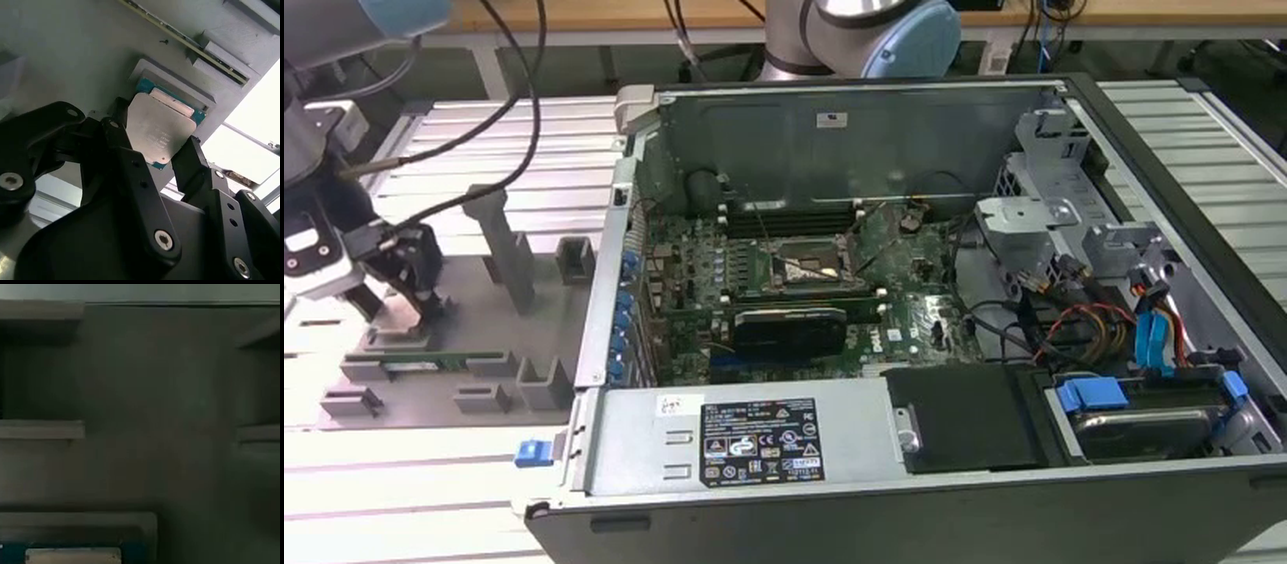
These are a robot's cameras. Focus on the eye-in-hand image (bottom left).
The distance between the lens and the holder at (x=173, y=412) is 18.7 cm.
Along the camera's viewing axis, the surface at (x=274, y=379) is 19.6 cm out.
Of the surface at (x=58, y=429) and the surface at (x=23, y=465), the more remote from the camera is the surface at (x=23, y=465).
